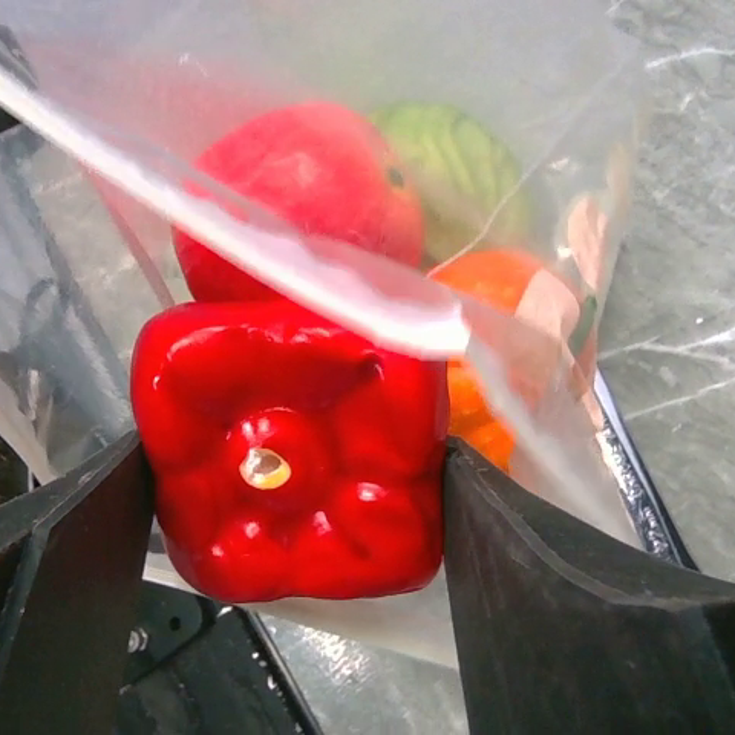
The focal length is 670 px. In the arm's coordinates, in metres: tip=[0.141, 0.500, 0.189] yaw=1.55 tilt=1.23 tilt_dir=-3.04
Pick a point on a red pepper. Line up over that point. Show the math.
Red pepper: at (290, 417)
Where the gripper would land: (297, 447)
Error right in the picture ~ 0.010 m
Error up in the picture ~ -0.002 m
Picture right, in the arm's axes = (cos(yaw), sin(yaw)) = (cos(1.55), sin(1.55)) = (0.021, 1.000)
Picture up, in the arm's axes = (-sin(yaw), cos(yaw)) = (-1.000, 0.021)
Move = error right * picture right + error up * picture up = 0.010 * (0.021, 1.000) + (-0.002) * (-1.000, 0.021) = (0.002, 0.010) m
New position = tip + move = (0.141, 0.500) + (0.002, 0.010) = (0.143, 0.510) m
Length of the move = sqrt(0.002**2 + 0.010**2) = 0.010 m
Already lined up (within 0.02 m)? 0.010 < 0.02, so yes
